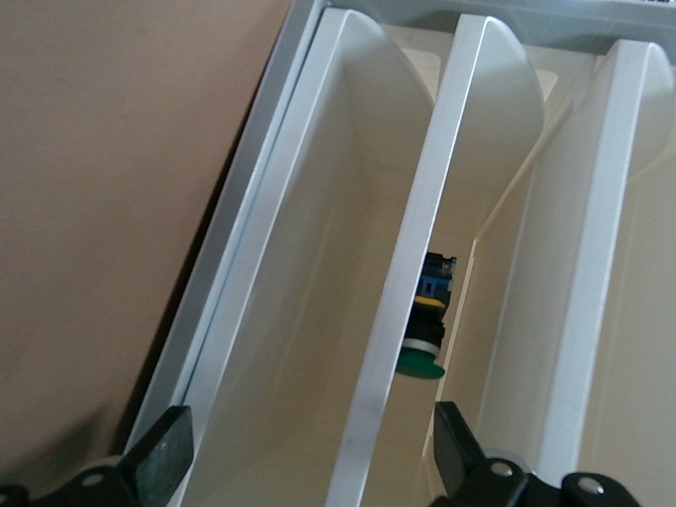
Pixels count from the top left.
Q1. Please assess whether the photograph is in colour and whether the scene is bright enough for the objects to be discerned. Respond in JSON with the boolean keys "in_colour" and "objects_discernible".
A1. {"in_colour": true, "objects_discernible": true}

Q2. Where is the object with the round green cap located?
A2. Inside a compartment of the pale divided container

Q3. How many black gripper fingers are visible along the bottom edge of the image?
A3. Two

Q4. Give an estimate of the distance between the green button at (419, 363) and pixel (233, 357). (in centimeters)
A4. roughly 11.1 centimeters

